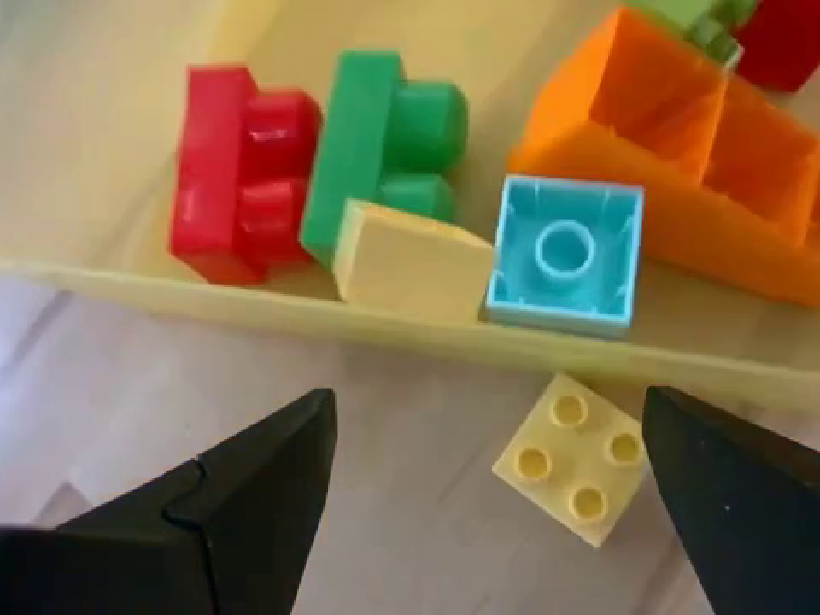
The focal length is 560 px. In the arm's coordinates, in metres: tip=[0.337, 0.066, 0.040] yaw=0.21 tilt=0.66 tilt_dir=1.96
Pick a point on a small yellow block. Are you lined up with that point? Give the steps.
Small yellow block: pixel (573, 456)
Going straight down, the gripper lands at: (503, 432)
Gap right in the picture ~ 0.018 m
Gap up in the picture ~ -0.008 m
Picture right, in the arm's axes = (cos(yaw), sin(yaw)) = (cos(0.21), sin(0.21)) = (0.978, 0.208)
Picture up, in the arm's axes = (-sin(yaw), cos(yaw)) = (-0.208, 0.978)
Move = gap right * picture right + gap up * picture up = 0.018 * (0.978, 0.208) + (-0.008) * (-0.208, 0.978) = (0.019, -0.004) m
New position = tip + move = (0.337, 0.066) + (0.019, -0.004) = (0.356, 0.062) m
Distance to move = sqrt(0.019**2 + (-0.004)**2) = 0.019 m
Lined up (within 0.02 m)? 0.019 < 0.02, so yes
